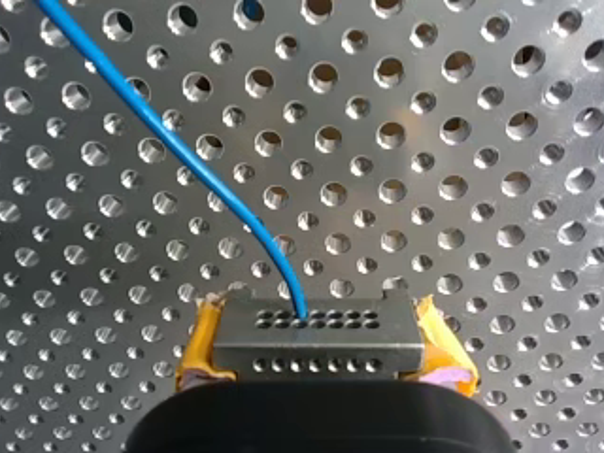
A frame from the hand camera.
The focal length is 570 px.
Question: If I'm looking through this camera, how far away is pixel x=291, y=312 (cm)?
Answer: 12.2 cm

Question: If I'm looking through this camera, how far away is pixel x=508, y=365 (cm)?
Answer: 23.1 cm

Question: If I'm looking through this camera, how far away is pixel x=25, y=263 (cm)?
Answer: 22.4 cm

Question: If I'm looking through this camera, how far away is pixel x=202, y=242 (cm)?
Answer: 21.1 cm

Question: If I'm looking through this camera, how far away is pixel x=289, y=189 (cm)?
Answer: 19.7 cm

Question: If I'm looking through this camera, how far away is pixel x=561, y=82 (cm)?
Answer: 17.3 cm

